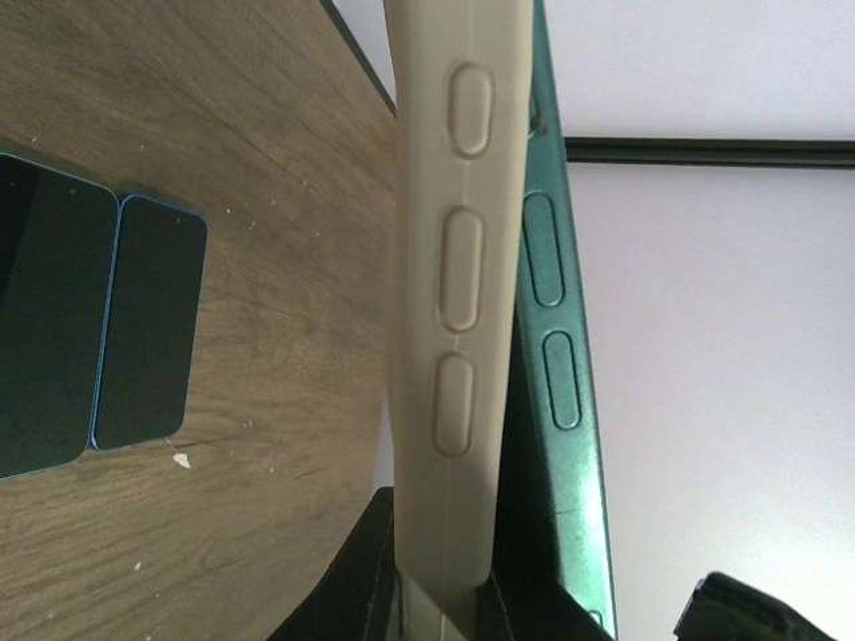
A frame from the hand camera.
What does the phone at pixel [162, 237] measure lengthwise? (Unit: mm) 144 mm.
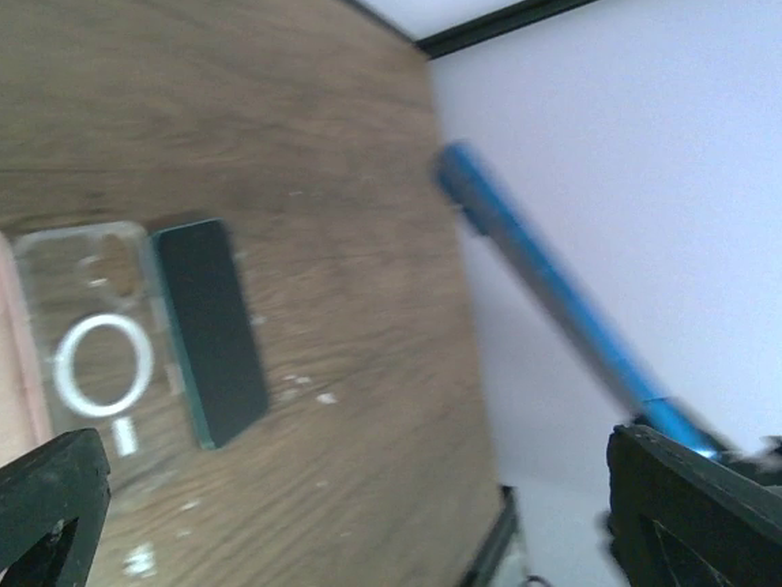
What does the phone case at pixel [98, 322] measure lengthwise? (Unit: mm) 160 mm.
